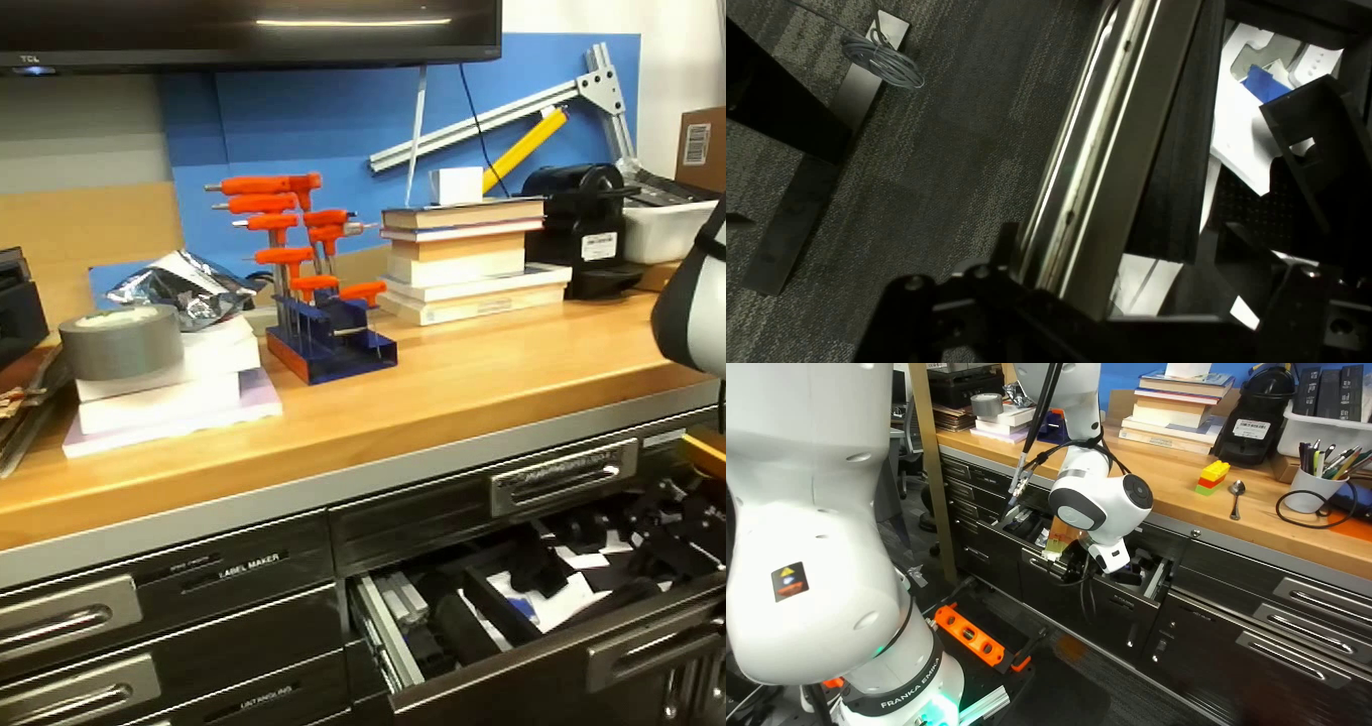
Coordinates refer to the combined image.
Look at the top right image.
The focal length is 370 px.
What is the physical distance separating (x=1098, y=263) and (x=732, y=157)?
918 millimetres

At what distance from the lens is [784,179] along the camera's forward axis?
77.3 cm

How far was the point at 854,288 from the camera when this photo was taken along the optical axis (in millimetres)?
796

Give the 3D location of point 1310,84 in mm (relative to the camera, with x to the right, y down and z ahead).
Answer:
(168, -65, 241)

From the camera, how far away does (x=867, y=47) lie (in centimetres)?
52.9

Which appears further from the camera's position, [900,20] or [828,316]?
[900,20]

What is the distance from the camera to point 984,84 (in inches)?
35.27

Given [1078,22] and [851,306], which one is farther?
[1078,22]

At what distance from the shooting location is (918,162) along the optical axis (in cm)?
84.4

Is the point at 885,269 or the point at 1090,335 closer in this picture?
the point at 1090,335

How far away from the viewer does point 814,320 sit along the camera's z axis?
772mm

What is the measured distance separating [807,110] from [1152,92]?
55.6 centimetres

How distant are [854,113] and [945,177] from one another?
0.229 m

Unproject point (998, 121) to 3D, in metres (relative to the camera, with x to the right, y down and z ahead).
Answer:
(-0.128, -0.151, 0.899)

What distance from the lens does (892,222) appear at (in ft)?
2.700

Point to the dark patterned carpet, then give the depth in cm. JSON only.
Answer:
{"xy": [963, 151], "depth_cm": 87.3}

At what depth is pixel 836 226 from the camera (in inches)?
31.15

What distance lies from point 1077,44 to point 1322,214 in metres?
0.831
